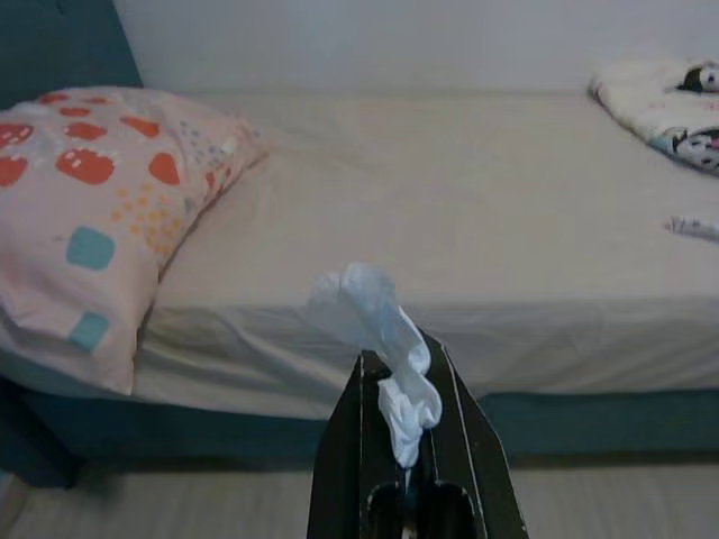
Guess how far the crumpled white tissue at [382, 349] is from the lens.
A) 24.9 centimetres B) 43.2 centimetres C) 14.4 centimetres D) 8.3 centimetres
D)
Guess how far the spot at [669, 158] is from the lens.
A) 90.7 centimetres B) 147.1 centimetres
A)
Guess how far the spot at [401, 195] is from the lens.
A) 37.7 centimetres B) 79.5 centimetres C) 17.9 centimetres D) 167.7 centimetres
B)
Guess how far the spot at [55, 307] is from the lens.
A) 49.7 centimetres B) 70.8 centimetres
A)
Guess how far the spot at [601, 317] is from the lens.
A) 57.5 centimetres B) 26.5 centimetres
A)
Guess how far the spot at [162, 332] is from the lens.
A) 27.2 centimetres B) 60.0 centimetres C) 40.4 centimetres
B)
